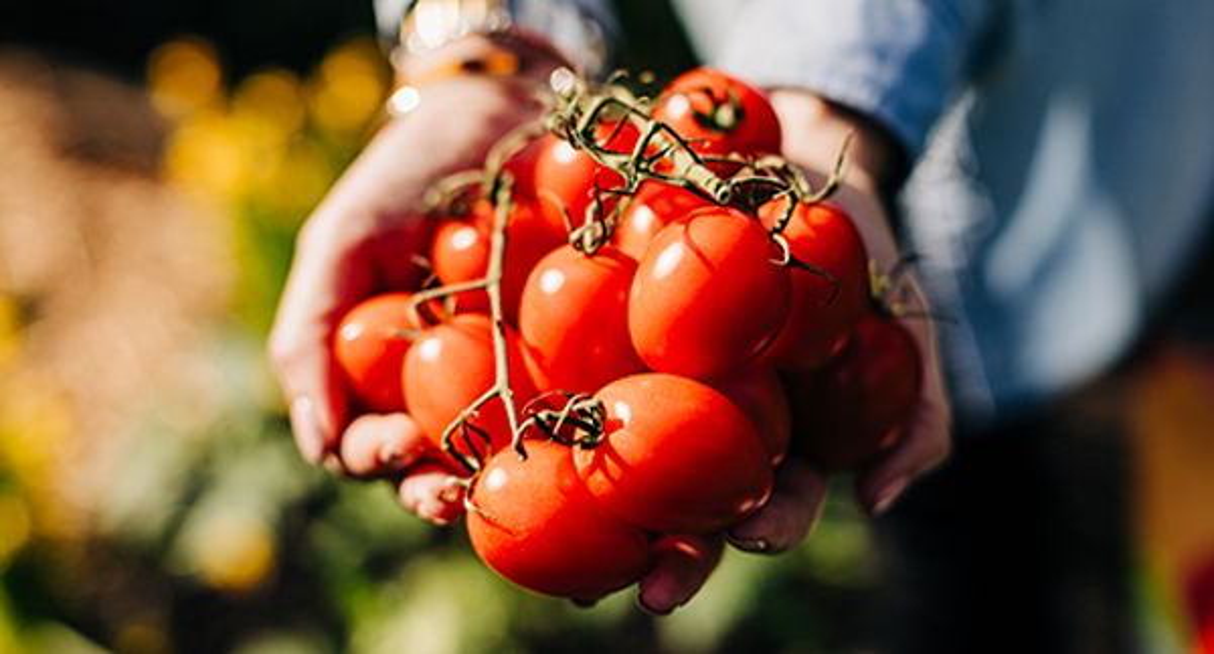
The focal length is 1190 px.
### width of the large tomato @ (676,456)? In centimeters, please. Write numbers in words.
Four centimetres.

### the depth at the large tomato @ (676,456)? In centimeters, please. Write numbers in words.
Thirty-two centimetres.

